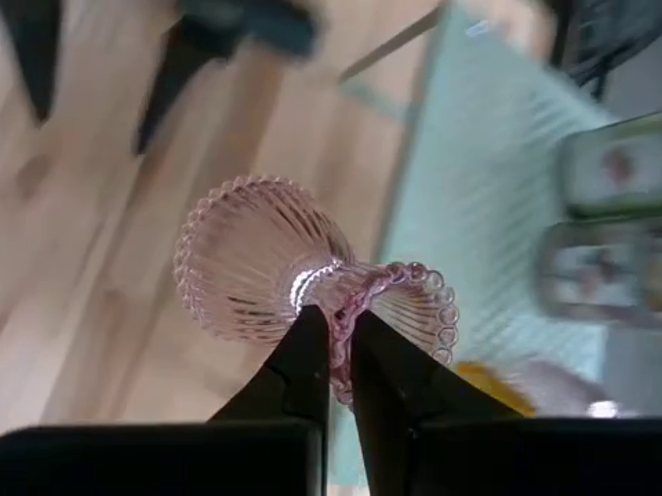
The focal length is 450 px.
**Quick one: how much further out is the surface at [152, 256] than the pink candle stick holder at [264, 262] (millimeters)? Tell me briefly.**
Approximately 206 mm.

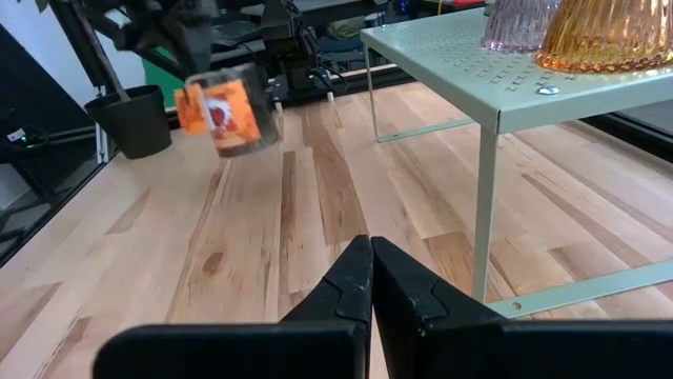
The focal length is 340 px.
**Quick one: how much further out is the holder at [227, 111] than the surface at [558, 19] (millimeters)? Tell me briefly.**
Approximately 163 mm.

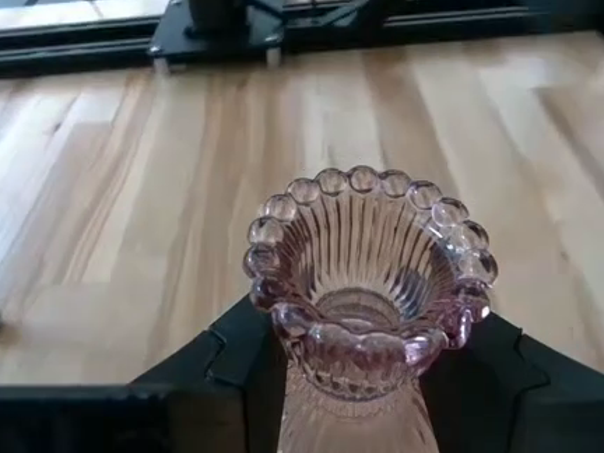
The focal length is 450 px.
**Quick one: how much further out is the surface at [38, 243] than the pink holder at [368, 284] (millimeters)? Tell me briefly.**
Approximately 208 mm.

